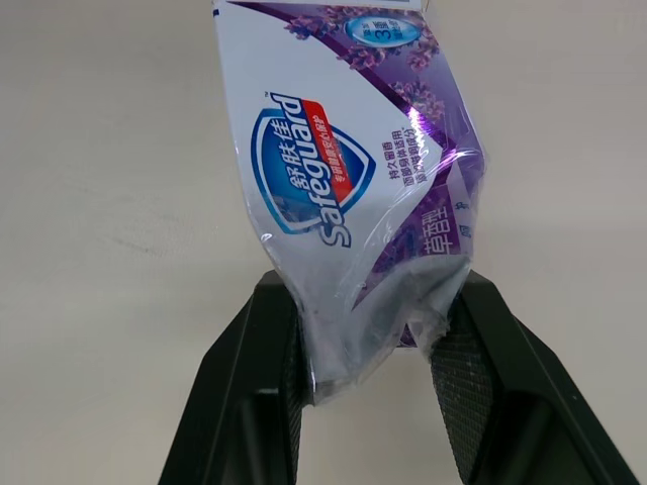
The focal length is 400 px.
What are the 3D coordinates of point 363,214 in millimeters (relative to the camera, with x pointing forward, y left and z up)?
(79, -8, 6)

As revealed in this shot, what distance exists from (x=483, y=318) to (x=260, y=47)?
0.247ft

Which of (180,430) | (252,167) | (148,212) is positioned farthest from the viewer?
(148,212)

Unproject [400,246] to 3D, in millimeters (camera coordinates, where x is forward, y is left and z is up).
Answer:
(77, -15, 0)

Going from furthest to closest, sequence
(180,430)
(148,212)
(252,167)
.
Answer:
(148,212) → (252,167) → (180,430)

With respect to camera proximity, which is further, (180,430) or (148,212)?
(148,212)

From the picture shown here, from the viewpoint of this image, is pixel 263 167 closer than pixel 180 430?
No

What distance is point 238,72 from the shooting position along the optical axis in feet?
0.28

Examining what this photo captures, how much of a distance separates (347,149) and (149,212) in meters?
0.07

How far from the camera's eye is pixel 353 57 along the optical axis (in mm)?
96

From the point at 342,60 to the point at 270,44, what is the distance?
0.02m

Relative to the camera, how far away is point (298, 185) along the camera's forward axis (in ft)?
0.26

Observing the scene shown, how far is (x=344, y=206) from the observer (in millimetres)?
80

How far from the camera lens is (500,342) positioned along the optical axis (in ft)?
0.21

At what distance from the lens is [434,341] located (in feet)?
0.26

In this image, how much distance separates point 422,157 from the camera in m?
0.09

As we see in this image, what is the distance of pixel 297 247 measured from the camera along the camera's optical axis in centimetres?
7.4

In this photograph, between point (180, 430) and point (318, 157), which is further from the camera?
point (318, 157)

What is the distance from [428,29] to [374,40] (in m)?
0.02

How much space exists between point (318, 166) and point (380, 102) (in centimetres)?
2.4

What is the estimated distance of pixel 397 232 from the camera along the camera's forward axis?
78 millimetres

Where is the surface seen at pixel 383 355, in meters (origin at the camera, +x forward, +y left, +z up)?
(0.076, -0.011, -0.022)
